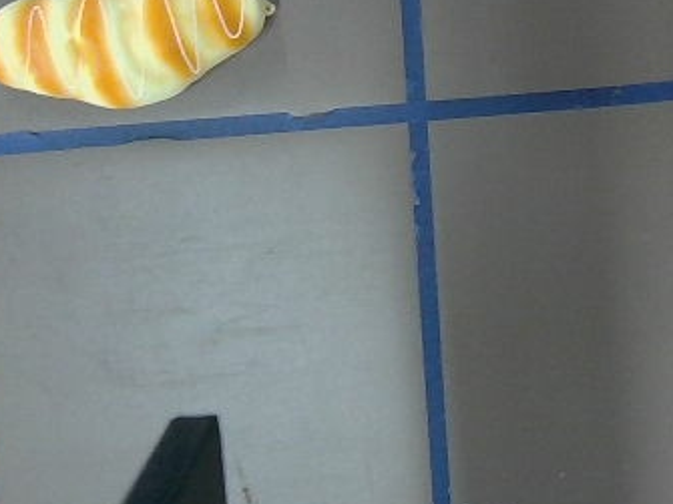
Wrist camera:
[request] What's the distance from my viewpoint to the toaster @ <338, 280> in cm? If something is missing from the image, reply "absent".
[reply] absent
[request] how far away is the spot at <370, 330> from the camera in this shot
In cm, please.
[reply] 48.9
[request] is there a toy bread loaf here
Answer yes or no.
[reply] yes
